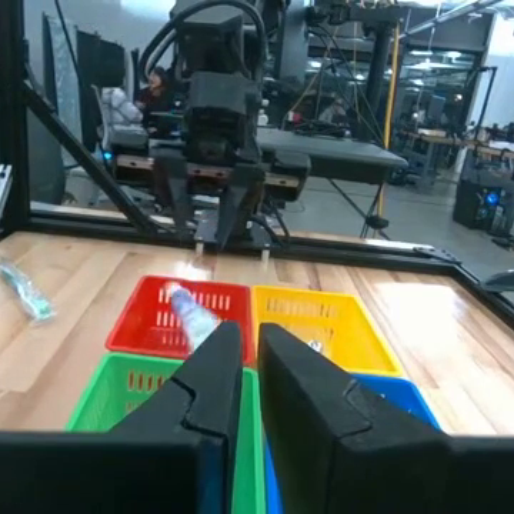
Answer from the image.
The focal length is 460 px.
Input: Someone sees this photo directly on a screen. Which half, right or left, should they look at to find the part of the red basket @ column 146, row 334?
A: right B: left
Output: B
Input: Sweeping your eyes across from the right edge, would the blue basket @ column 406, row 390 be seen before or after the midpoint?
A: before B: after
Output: A
